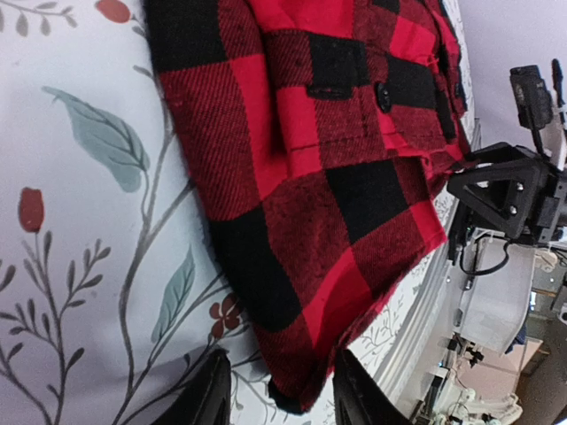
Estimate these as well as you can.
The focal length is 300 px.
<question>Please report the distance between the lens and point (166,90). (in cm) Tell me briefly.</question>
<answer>It's 6.5cm away.</answer>
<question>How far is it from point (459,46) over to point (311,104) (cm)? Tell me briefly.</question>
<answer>Close to 20.2cm.</answer>
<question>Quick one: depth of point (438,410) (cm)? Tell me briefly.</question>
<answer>75.6cm or so.</answer>
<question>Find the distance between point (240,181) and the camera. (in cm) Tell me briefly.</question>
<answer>Estimated at 7.4cm.</answer>
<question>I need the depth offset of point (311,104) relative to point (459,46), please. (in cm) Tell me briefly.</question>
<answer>My estimate is -11.1cm.</answer>
